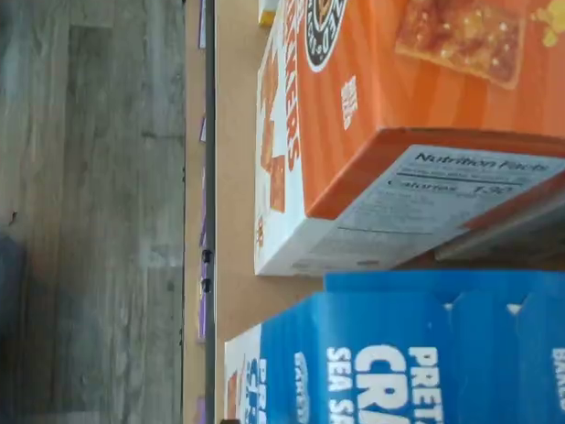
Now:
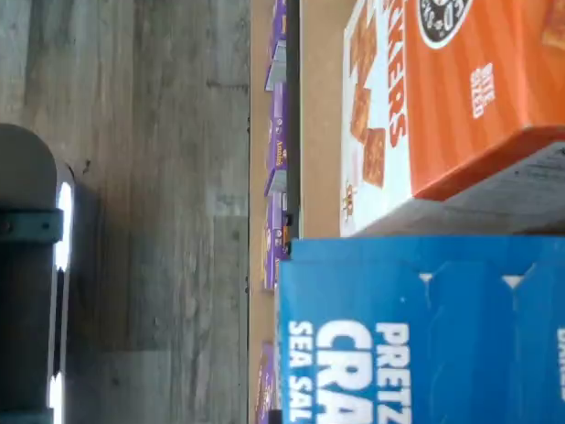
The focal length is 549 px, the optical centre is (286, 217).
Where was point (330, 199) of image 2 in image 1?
[245, 232]
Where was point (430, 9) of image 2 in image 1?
[313, 37]
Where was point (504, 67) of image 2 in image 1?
[363, 77]
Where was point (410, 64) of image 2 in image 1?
[300, 90]
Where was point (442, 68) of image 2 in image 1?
[322, 88]
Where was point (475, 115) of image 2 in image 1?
[345, 127]
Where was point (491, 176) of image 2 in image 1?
[368, 187]
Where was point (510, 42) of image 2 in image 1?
[367, 53]
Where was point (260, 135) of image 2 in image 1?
[195, 185]
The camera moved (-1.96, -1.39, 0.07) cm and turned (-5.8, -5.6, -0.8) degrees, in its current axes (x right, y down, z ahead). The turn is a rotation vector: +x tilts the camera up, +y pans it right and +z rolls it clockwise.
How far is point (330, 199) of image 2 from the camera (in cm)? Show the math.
In image 1: (245, 232)
Lens distortion: small
With the camera's turn undone = (245, 232) rotated by (5.8, 5.6, 0.8) degrees = (299, 176)
Shift in x = 299 - 330 = -31 px
Pixels from centre = 299 - 286 = 13 px
Depth = (focal length × move right - pixels from centre × move ahead) / shift = (549 × (-1.96) - 13 × 0.07) / (-31) = (-1076.04 - 0.91) / (-31) = -1076.95 / (-31) = 34.7 cm
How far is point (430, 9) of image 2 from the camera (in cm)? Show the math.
In image 1: (313, 37)
Lens distortion: small
With the camera's turn undone = (313, 37) rotated by (5.8, 5.6, 0.8) degrees = (372, -28)
Shift in x = 372 - 430 = -58 px
Pixels from centre = 372 - 286 = 86 px
Depth = (focal length × move right - pixels from centre × move ahead) / shift = (549 × (-1.96) - 86 × 0.07) / (-58) = (-1076.04 - 6.02) / (-58) = -1082.06 / (-58) = 18.7 cm
